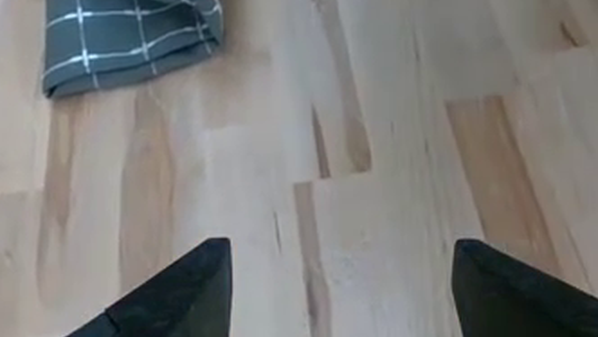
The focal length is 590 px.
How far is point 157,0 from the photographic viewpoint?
0.33m

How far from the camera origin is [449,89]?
0.32 m

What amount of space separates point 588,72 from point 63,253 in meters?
0.29

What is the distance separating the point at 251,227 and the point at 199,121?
0.239 feet

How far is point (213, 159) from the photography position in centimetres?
31.3

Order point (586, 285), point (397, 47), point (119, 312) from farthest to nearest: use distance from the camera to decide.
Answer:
point (397, 47) > point (586, 285) > point (119, 312)

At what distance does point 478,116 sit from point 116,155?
0.20 m

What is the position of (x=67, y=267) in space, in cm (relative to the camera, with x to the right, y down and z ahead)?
(-11.6, 5.0, 29.1)

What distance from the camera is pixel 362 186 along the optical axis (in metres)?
0.30

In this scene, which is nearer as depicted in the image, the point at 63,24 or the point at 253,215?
the point at 253,215

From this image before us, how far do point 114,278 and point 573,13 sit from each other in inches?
11.46

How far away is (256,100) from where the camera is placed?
12.95 inches

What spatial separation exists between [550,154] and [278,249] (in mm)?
145

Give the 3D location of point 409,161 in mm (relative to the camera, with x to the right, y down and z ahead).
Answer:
(57, -4, 300)

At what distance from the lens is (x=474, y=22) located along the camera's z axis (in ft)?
1.11

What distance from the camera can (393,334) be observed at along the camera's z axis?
0.26 metres

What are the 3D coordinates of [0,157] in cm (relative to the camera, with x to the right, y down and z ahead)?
(-16.9, -0.6, 32.7)

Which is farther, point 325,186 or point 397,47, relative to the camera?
point 397,47

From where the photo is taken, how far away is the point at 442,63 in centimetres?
32.7

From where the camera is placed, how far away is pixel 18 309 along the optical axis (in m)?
0.28

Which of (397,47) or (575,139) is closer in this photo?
(575,139)

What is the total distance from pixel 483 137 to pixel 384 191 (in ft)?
0.20

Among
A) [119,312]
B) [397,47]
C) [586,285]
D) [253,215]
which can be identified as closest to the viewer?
[119,312]
